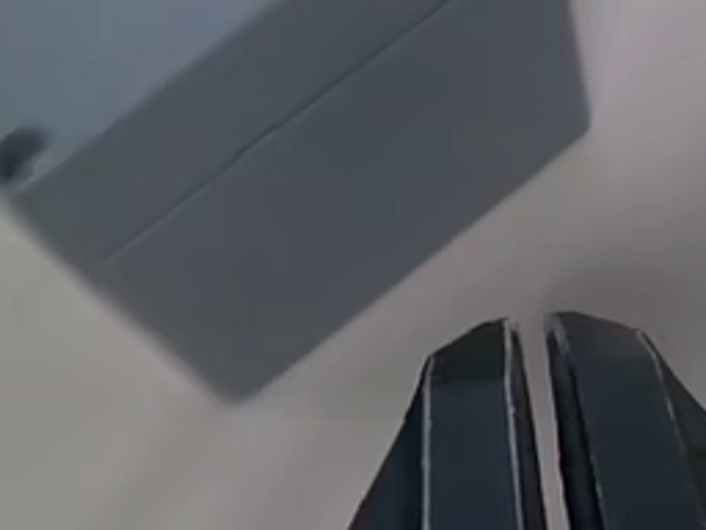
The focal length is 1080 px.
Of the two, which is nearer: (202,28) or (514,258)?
(202,28)

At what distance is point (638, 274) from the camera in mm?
147

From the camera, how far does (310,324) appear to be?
0.483ft

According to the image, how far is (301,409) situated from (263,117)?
49mm

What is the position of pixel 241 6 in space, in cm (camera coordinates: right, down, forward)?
(-1.1, -2.6, 10.8)

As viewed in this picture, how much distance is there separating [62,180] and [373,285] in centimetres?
5.4

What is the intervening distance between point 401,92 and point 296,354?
0.140ft

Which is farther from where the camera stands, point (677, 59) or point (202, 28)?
point (677, 59)

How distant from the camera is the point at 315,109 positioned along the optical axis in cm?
12.0

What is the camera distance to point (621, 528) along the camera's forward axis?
0.07 m

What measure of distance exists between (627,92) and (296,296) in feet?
0.20

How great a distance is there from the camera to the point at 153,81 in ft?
0.35

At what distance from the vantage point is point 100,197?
11.1 cm

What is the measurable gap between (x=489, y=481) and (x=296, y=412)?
0.08 metres

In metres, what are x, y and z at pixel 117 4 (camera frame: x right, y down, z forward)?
(-0.024, -0.027, 0.114)

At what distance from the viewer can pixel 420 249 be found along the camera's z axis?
15.1cm

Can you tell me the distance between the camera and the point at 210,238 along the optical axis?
12.4cm

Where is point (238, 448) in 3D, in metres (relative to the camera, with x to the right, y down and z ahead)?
(-0.015, 0.025, 0.149)

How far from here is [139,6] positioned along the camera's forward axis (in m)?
0.11
